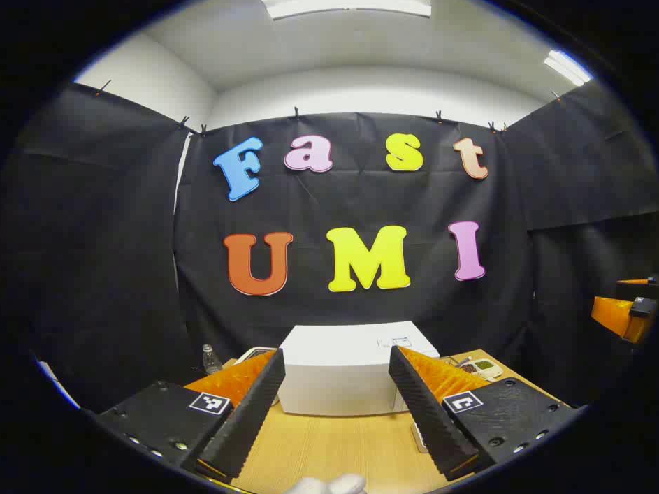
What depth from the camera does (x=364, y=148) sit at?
3.091ft

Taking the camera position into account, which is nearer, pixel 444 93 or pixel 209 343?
pixel 209 343

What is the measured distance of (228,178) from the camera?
93.1 centimetres

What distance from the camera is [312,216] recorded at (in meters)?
0.923

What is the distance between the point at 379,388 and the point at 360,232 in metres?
0.668

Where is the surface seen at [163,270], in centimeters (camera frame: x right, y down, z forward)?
(-72.5, 10.8, 77.5)

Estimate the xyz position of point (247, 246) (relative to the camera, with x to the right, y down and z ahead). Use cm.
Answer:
(-34.9, -0.4, 89.9)

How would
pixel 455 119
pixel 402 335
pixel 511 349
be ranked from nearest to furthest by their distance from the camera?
pixel 402 335 < pixel 511 349 < pixel 455 119

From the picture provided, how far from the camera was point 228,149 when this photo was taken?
947 millimetres

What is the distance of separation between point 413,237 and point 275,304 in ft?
2.158

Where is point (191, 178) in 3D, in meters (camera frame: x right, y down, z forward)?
(-0.700, -0.391, 0.920)

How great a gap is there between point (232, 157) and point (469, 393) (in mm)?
1174

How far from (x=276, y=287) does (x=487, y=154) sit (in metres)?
1.290

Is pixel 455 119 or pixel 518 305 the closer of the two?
pixel 518 305

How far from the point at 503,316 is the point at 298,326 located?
89.3cm

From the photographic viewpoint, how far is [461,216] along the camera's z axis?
0.872 meters

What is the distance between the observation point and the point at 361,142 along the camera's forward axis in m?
0.946

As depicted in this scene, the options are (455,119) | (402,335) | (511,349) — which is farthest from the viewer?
(455,119)

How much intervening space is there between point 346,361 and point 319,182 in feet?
2.588

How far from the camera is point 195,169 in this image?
0.929m

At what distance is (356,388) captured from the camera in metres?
0.412

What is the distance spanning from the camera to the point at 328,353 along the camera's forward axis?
0.473 m
